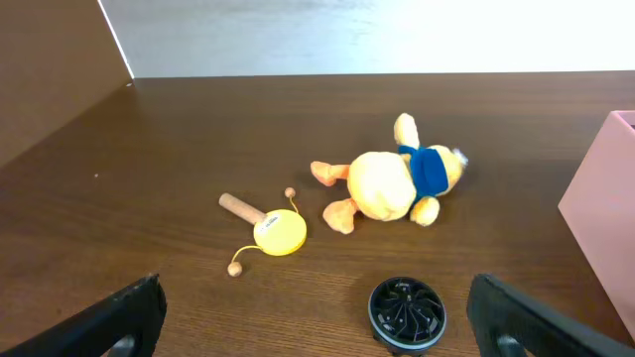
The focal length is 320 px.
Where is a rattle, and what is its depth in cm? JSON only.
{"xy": [281, 224], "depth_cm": 30.8}
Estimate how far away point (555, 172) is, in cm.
34.8
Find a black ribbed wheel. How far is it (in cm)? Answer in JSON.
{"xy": [407, 308], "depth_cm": 21.8}
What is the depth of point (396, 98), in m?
0.51
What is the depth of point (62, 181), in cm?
41.8
